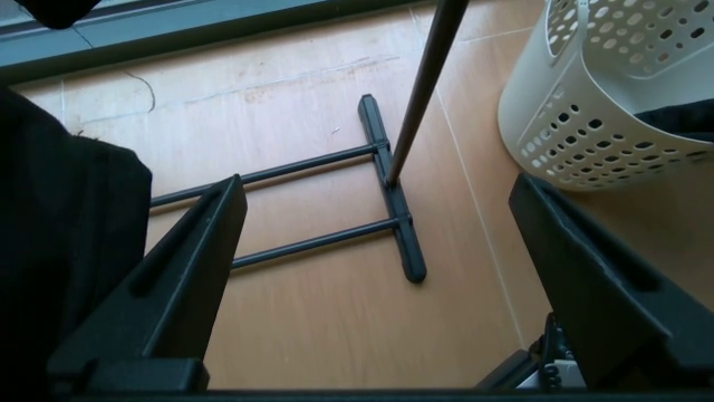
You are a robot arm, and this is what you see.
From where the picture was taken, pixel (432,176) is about 0.812 m away.
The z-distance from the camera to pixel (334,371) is 0.682 m.
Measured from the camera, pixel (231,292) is 0.721 m away.
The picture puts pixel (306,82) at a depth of 0.877 m.
